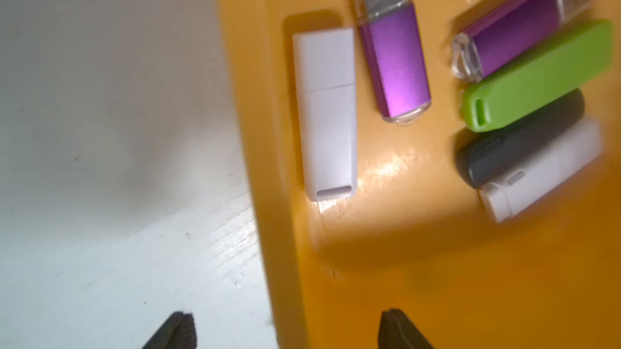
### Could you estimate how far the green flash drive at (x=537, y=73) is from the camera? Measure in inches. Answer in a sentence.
The range from the camera to the green flash drive at (x=537, y=73) is 4.3 inches.

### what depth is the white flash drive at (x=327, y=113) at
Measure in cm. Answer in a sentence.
From the lens, the white flash drive at (x=327, y=113) is about 10.6 centimeters away.

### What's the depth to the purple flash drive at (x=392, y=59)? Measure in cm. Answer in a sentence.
Measured from the camera, the purple flash drive at (x=392, y=59) is 10.1 centimeters away.

